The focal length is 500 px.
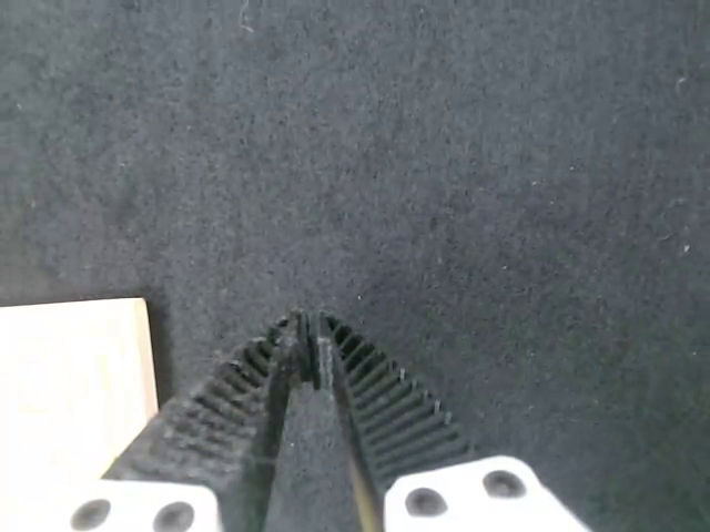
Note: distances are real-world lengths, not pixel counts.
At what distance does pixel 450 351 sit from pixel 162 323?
0.085 metres

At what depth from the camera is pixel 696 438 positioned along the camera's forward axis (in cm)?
14.9

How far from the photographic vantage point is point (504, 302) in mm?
147

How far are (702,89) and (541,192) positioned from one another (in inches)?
2.13

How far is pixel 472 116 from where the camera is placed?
144mm

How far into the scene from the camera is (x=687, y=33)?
0.142 meters

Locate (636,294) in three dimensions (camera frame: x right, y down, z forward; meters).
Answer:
(0.083, 0.010, 0.146)

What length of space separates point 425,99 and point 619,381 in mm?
100

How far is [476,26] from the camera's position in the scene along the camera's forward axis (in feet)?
0.467

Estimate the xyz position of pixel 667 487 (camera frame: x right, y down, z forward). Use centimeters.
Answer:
(9.5, 6.8, 15.0)

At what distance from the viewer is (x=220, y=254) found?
14.6 centimetres

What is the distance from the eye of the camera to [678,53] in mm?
143

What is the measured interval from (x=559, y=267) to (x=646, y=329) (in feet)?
0.102

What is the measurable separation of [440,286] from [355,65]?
0.068 m

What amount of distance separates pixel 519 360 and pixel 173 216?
109mm

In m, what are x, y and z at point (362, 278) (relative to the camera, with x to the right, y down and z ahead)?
(0.004, 0.006, 0.146)

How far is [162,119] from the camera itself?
0.144m

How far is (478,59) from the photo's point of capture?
0.469ft
